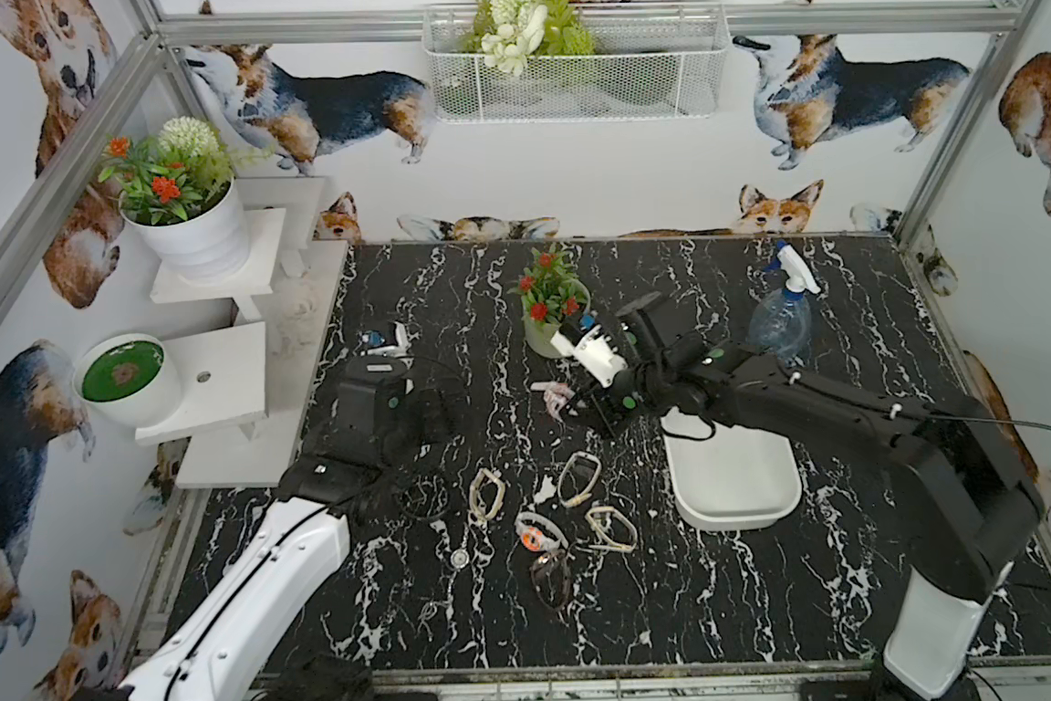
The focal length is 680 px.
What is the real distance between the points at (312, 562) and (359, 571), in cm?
37.3
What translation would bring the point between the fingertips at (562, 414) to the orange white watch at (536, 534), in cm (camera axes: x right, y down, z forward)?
-3.3, 15.0, -1.3
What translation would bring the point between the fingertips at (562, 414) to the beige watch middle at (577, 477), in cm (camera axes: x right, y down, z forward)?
2.2, 9.9, 6.8
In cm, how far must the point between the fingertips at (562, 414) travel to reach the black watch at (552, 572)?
20.0
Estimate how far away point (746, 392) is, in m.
0.627
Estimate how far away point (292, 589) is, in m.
0.508
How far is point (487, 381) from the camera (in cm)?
105.7
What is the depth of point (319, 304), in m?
1.142
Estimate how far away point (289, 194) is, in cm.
113.8
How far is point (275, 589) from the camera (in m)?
0.494
